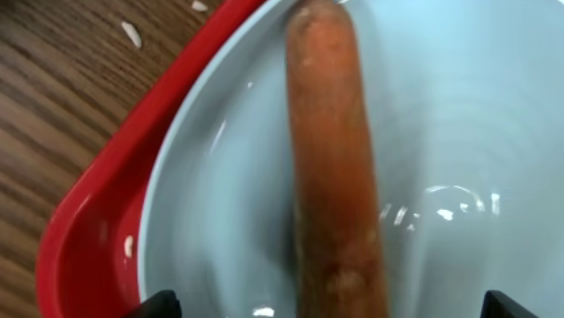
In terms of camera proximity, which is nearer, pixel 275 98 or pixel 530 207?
pixel 275 98

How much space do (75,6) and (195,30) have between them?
0.03 metres

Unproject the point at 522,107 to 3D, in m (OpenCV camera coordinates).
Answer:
(0.075, -0.016, 0.127)

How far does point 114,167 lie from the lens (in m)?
0.11

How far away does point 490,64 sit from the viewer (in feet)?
0.39

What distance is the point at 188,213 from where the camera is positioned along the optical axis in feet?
0.38

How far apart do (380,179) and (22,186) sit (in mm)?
97

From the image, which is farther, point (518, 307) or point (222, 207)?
point (222, 207)

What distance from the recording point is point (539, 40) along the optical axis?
11.8 cm

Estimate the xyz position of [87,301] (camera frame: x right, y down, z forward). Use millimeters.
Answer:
(-52, 38, 122)

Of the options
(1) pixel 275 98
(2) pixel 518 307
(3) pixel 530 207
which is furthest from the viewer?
(3) pixel 530 207

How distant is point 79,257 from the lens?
0.386ft

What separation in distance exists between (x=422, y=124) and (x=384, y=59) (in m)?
0.02

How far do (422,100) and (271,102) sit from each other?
0.04m

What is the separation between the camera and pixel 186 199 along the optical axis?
0.12 meters

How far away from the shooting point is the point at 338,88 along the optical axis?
97 millimetres

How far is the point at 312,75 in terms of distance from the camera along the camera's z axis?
0.10m

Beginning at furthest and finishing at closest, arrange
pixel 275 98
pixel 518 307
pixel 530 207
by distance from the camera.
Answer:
1. pixel 530 207
2. pixel 275 98
3. pixel 518 307

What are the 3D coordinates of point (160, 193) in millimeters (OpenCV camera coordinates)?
(-29, 8, 108)

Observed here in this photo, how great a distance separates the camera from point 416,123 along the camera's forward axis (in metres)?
0.12

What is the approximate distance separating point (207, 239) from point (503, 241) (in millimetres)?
103

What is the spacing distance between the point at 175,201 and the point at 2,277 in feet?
0.19

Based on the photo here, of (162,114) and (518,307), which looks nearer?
(518,307)
